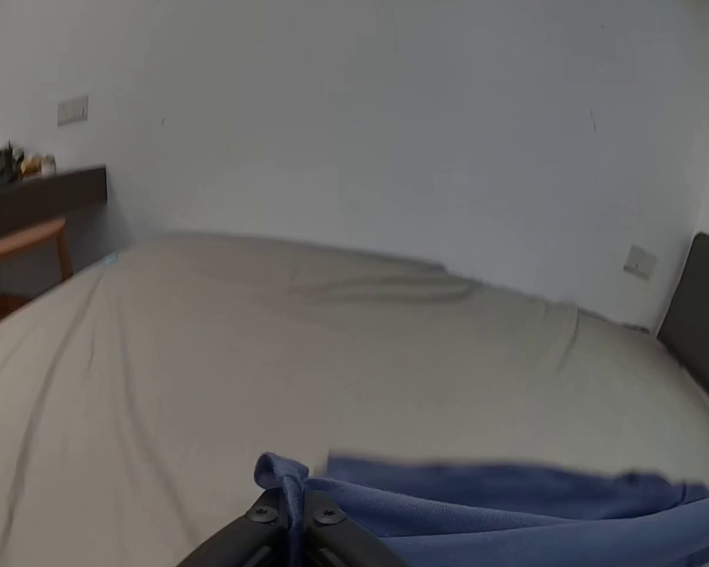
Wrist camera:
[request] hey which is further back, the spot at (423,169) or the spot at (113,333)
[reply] The spot at (423,169)
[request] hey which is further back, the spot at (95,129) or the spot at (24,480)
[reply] The spot at (95,129)
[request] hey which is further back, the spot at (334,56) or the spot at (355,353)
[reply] The spot at (334,56)
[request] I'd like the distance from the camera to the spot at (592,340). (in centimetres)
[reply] 81.5 cm
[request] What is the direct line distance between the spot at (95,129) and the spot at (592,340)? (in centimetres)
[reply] 176.7 cm
